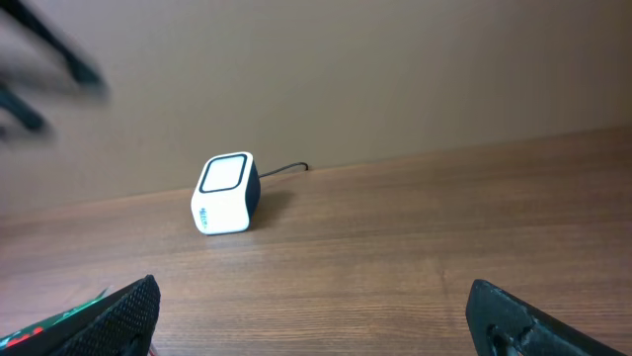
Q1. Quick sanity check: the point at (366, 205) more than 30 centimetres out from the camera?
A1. yes

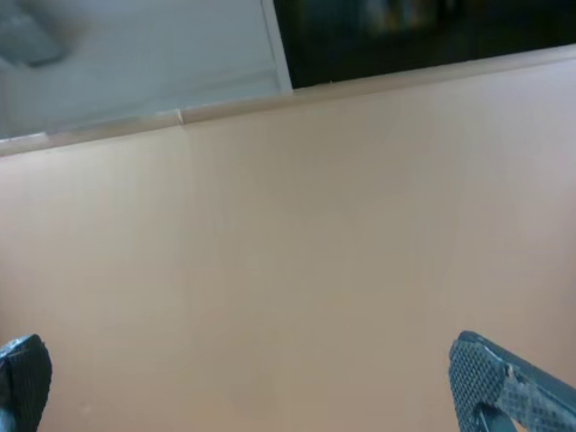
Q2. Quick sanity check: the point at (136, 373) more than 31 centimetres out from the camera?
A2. yes

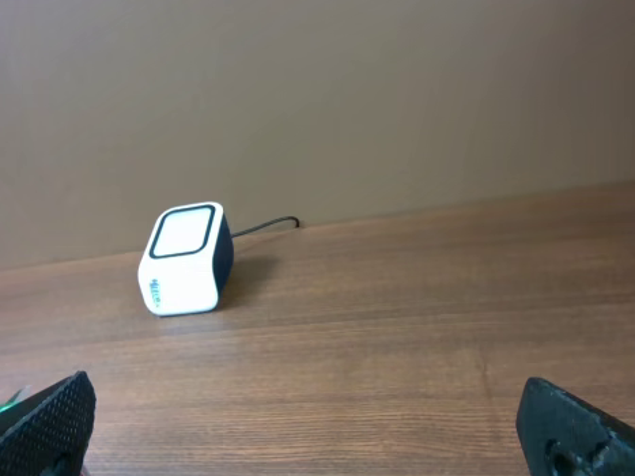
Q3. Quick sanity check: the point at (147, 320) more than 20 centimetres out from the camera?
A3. yes

